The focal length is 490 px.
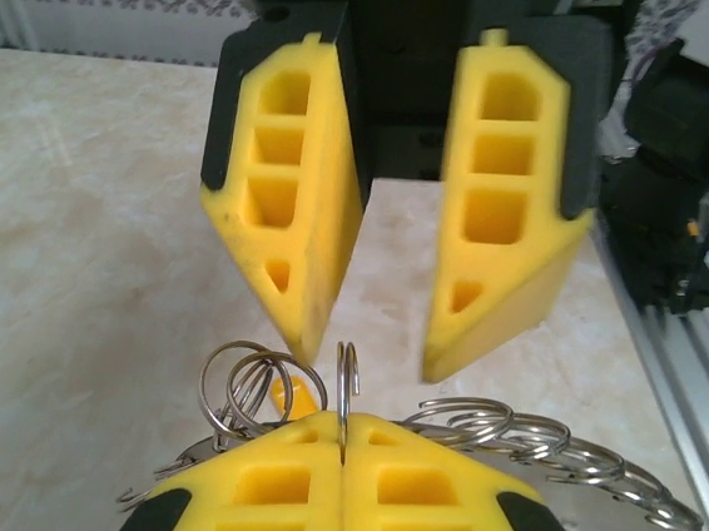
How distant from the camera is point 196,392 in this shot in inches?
11.88

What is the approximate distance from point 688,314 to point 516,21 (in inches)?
14.43

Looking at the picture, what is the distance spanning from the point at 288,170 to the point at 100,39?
29.57 inches

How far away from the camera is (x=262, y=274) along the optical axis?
9.4 cm

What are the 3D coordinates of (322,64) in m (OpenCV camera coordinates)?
(-0.007, -0.042, 0.102)

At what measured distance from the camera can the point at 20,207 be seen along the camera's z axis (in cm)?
41.0

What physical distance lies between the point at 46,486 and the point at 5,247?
21.0 cm

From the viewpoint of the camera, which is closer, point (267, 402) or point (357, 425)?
point (357, 425)

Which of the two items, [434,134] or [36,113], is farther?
[36,113]

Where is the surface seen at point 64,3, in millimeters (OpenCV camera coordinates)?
(-400, -362, 657)

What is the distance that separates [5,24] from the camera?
66.0 centimetres

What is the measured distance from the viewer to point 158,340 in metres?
0.327

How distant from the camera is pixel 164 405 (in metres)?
0.295

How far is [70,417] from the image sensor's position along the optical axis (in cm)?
28.4

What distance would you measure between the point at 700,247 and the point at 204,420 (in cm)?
39.5

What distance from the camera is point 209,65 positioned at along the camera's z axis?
68.4 centimetres

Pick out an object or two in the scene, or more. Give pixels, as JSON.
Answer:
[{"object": "keyring", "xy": [489, 426]}]

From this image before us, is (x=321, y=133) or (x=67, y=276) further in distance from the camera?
(x=67, y=276)
